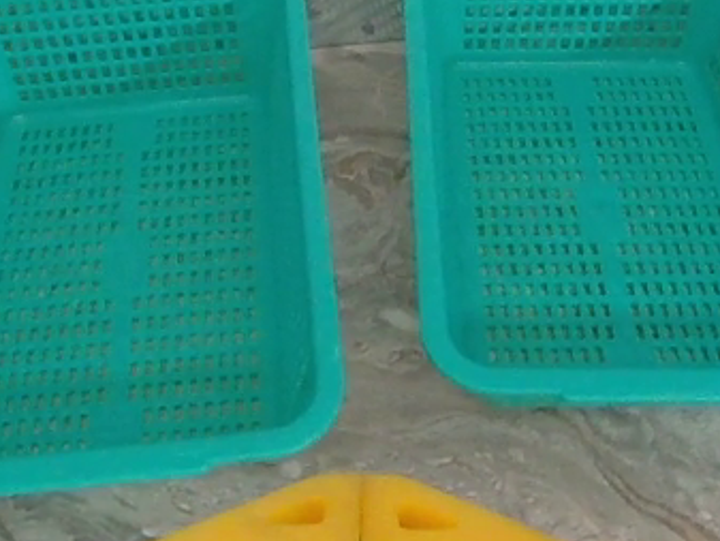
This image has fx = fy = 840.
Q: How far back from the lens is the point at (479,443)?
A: 19.0in.
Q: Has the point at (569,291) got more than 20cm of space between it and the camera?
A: Yes.
